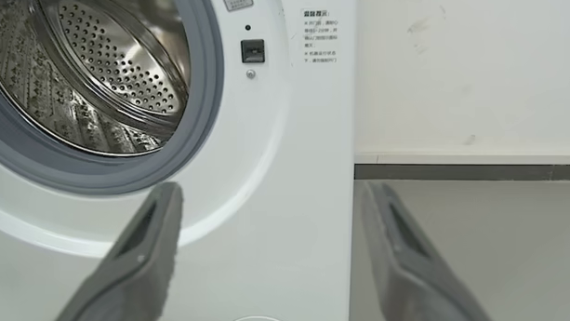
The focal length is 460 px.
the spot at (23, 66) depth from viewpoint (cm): 77.2
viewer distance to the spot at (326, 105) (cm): 44.1
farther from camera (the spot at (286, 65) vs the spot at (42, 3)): spot at (42, 3)
